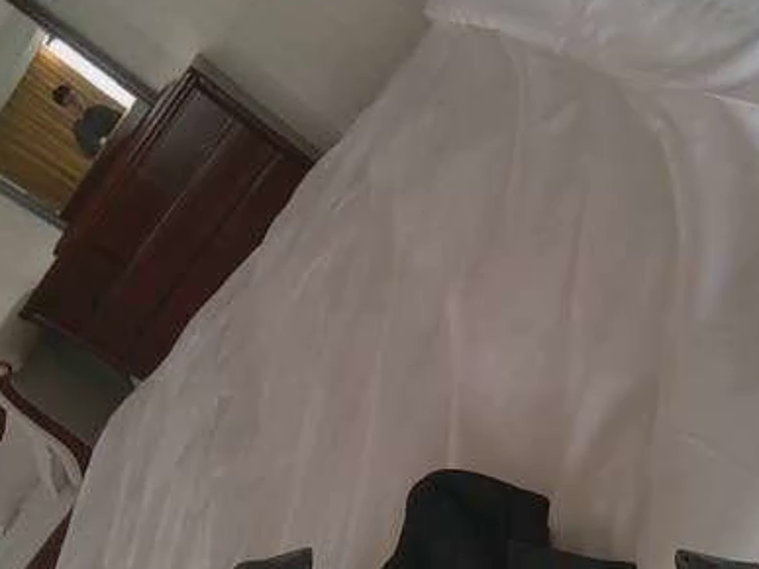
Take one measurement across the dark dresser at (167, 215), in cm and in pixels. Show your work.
Actual span ≈ 112.9 cm
Endpoints: (71, 334), (252, 110)
Span in pixels = √((252 − 71)² + (334 − 110)²) = 288 px
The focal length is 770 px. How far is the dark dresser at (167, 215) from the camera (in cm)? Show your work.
Depth = focal length × actual span / span in pixels = 770 × 112.9 / 288 = 301.9 cm
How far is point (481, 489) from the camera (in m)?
0.498
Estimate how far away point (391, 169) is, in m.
1.050
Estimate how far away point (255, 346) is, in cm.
111.0
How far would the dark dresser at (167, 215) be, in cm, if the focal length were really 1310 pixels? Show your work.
Depth = focal length × actual span / span in pixels = 1310 × 112.9 / 288 = 513.5 cm
